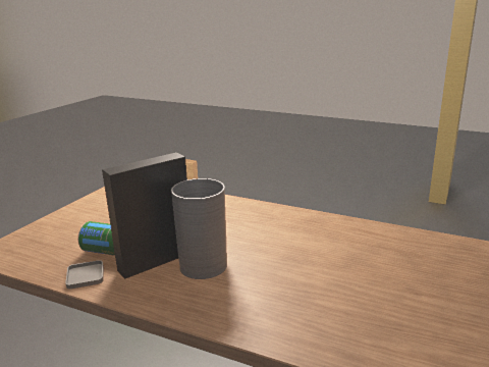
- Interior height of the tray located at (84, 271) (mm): 8 mm
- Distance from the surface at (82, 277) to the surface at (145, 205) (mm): 198 mm
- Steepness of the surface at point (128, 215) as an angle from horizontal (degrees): 90 deg
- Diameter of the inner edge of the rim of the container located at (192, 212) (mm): 98 mm
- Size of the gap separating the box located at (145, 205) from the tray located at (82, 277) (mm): 28 mm
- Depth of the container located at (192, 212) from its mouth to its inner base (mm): 168 mm
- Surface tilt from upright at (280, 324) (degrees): 90 deg
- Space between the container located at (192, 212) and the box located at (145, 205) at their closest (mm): 9 mm
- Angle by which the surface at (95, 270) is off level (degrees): 1 deg
